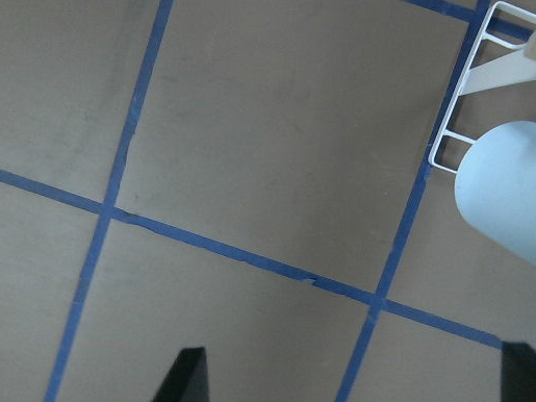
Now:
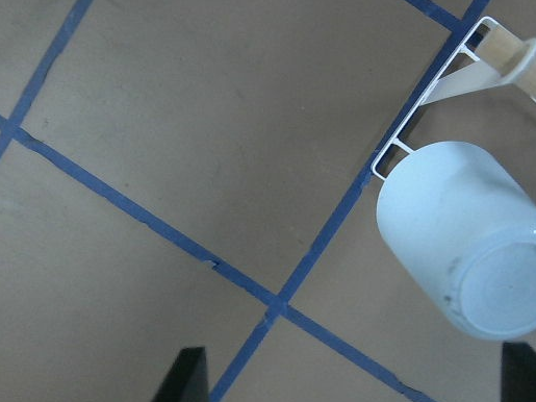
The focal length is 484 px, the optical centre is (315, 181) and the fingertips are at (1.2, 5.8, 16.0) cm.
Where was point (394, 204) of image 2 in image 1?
[475, 191]
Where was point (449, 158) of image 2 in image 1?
[512, 141]
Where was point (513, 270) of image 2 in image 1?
out of view
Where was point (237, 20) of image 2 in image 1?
[279, 63]
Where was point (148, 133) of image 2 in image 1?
[226, 183]
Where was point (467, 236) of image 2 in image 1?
out of view
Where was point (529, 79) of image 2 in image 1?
out of view
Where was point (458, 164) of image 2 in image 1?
[522, 143]
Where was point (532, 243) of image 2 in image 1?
out of view
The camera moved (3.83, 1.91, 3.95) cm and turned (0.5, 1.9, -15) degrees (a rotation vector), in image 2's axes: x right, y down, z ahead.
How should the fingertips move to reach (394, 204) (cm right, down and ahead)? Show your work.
In image 1: (475, 191)
Lens distortion: small
Without the rotation = (475, 191) rotated by (-0.5, -1.9, 15) degrees = (449, 234)
Shift in x = 449 - 394 = 55 px
Pixels from centre = 449 - 315 = 134 px
Depth = (focal length · move right - pixels from centre · move ahead) / shift = (484 · 3.83 - 134 · 3.95) / 55 = (1853.72 - 529.3) / 55 = 1324.42 / 55 = 24.1 cm
Right of the camera = (x - centre x) · depth / focal length = (394 - 315) · 24.1 / 484 = 3.9 cm
Down from the camera = (y - centre y) · depth / focal length = (204 - 181) · 24.1 / 484 = 1.1 cm
Offset = (right, down, depth) - fingertips = (3.9, 1.1, 24.1) - (1.2, 5.8, 16.0) = (2.7, -4.7, 8.1) cm
Would the fingertips close on that exact spot? no
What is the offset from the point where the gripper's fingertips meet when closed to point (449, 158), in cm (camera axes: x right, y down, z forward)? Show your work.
In image 1: (512, 141)
Lens distortion: small
Without the rotation = (512, 141) rotated by (-0.5, -1.9, 15) degrees = (497, 195)
Shift in x = 497 - 449 = 48 px
Pixels from centre = 497 - 315 = 182 px
Depth = (focal length · move right - pixels from centre · move ahead) / shift = (484 · 3.83 - 182 · 3.95) / 48 = (1853.72 - 718.9) / 48 = 1134.82 / 48 = 23.6 cm
Right of the camera = (x - centre x) · depth / focal length = (449 - 315) · 23.6 / 484 = 6.5 cm
Down from the camera = (y - centre y) · depth / focal length = (158 - 181) · 23.6 / 484 = -1.1 cm
Offset = (right, down, depth) - fingertips = (6.5, -1.1, 23.6) - (1.2, 5.8, 16.0) = (5.3, -6.9, 7.6) cm
Would the fingertips close on that exact spot? no
